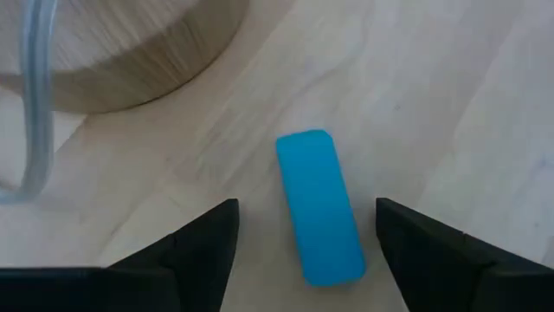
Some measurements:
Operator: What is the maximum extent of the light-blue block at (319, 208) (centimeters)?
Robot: 5.6 centimeters
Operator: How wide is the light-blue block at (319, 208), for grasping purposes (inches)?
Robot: 0.9 inches
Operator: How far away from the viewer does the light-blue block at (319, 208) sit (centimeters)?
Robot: 10.0 centimeters
